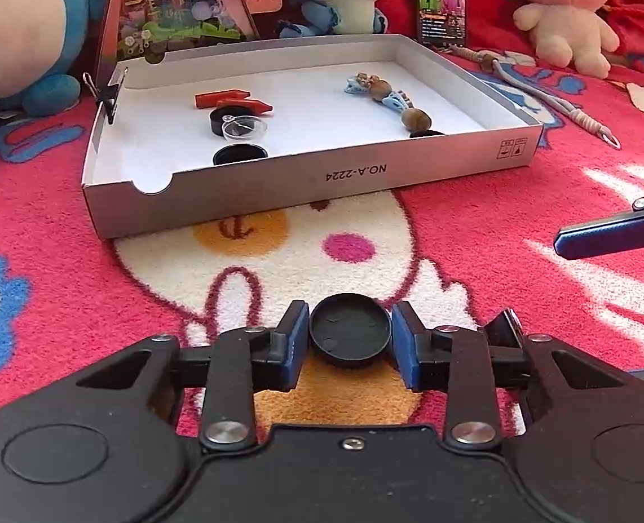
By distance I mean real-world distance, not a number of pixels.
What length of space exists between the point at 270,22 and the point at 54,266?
33.4cm

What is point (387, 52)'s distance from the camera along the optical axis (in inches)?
16.13

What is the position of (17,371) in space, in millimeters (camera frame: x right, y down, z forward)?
(-133, 52, 144)

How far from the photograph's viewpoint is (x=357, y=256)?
0.207m

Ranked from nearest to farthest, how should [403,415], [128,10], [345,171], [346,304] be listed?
[403,415]
[346,304]
[345,171]
[128,10]

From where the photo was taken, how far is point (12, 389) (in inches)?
5.42

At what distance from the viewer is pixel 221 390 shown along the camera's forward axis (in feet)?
0.254

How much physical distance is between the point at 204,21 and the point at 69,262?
284 mm

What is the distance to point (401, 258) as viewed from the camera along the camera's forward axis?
20.8 centimetres

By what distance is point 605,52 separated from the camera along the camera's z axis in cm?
48.1

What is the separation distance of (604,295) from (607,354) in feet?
0.139

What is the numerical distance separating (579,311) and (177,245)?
20.8cm

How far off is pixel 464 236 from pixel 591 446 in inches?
7.10

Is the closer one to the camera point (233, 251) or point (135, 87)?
point (233, 251)

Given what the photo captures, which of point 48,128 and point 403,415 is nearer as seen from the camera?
point 403,415

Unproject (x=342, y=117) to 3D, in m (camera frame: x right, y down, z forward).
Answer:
(0.015, -0.112, 0.314)

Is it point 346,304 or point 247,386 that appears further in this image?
point 346,304

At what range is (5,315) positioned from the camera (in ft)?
0.533

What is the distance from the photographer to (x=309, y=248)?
0.209m

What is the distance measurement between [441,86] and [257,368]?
339mm

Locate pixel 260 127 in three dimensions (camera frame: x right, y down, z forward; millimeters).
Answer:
(-46, -97, 294)

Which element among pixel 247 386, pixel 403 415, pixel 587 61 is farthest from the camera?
pixel 587 61

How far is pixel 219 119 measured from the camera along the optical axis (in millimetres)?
280
